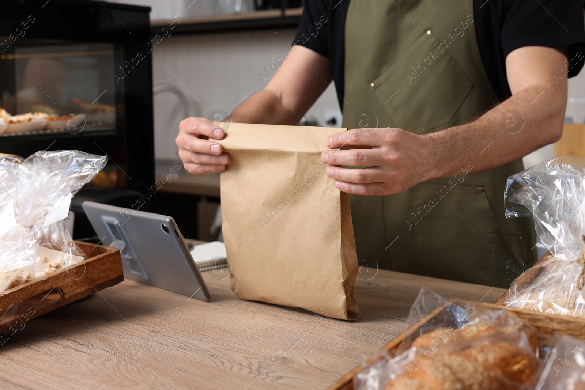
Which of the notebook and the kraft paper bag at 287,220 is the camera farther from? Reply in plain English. the notebook
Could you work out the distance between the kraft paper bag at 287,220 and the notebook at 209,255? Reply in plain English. It's about 34 cm.
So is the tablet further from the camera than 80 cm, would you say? yes
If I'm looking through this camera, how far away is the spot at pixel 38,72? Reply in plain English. The depth is 209 cm.
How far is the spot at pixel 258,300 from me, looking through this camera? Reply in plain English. Its depth is about 126 cm.
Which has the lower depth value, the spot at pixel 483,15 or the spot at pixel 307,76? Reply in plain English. The spot at pixel 483,15 is nearer.
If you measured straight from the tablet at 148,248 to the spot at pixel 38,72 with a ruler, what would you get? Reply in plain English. It comes to 100 cm.
